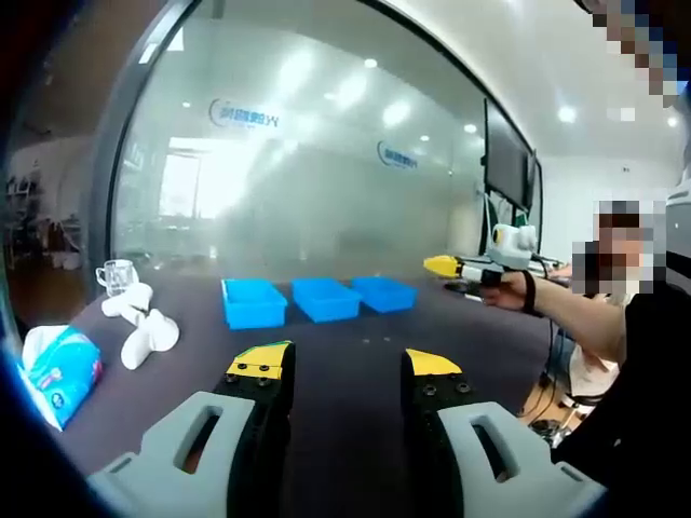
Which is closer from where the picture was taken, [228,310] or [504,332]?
[228,310]

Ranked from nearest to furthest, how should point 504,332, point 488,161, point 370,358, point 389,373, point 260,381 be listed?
point 260,381, point 389,373, point 370,358, point 504,332, point 488,161

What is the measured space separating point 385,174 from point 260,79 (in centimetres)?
62.0

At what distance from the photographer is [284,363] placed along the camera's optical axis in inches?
3.59

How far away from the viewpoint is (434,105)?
1.015 meters

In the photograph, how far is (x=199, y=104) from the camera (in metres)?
0.475

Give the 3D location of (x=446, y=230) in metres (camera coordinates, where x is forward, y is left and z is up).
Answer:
(1.177, -0.524, 0.119)

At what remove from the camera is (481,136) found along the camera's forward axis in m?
1.316

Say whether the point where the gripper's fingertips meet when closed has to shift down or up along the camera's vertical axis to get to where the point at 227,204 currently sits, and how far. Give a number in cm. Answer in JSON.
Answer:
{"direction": "up", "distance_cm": 19.2}

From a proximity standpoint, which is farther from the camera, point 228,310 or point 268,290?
point 268,290

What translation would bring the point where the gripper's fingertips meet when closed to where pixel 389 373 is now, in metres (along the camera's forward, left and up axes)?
(0.176, -0.059, -0.130)

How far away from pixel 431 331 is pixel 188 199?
73.6 cm

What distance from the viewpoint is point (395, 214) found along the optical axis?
956mm

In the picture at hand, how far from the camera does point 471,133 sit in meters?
1.237

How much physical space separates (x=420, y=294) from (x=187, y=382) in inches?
29.61

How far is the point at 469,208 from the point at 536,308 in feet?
3.770

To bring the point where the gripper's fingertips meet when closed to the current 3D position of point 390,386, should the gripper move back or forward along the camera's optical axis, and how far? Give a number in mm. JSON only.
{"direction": "forward", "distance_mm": 143}

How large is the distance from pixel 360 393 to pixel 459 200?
4.104 feet

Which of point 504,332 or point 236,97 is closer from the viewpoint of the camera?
point 504,332

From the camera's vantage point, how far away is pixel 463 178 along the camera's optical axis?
4.012 feet

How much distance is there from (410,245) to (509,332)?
0.646m

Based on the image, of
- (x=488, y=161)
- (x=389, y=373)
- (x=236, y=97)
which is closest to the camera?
(x=389, y=373)

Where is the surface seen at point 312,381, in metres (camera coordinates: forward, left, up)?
(0.266, 0.052, -0.173)

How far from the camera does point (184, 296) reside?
462mm

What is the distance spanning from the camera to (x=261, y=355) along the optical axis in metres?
0.090

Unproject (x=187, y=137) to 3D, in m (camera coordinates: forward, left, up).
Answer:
(0.484, 0.489, 0.341)

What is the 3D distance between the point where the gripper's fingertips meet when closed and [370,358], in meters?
0.253
